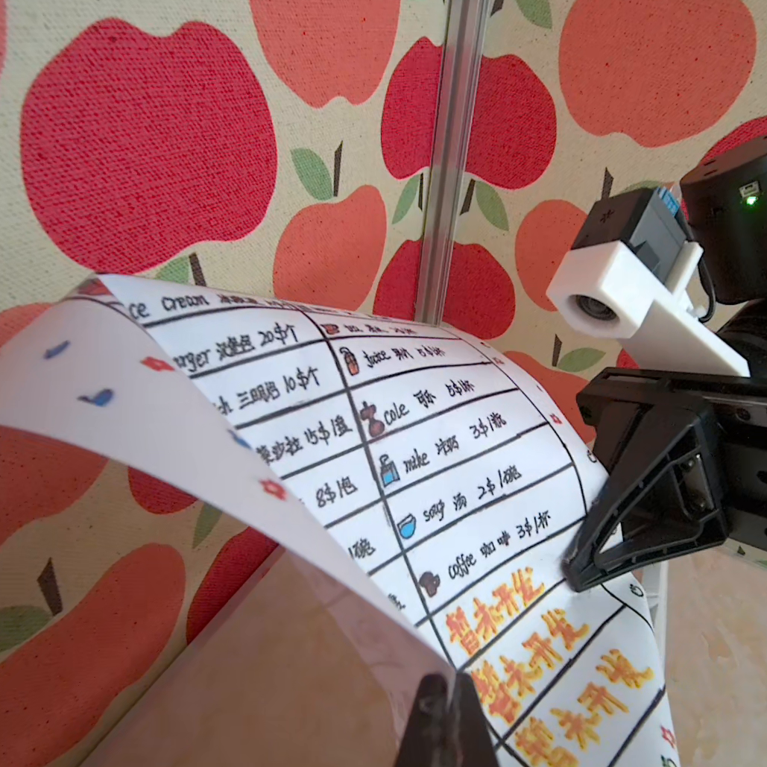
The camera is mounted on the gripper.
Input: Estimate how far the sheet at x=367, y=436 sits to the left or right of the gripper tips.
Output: 0.9 inches left
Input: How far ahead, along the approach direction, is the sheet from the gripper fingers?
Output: 2.9 inches
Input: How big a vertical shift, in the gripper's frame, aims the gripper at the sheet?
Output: 0.5 inches up
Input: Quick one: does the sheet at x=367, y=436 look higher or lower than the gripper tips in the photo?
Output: higher
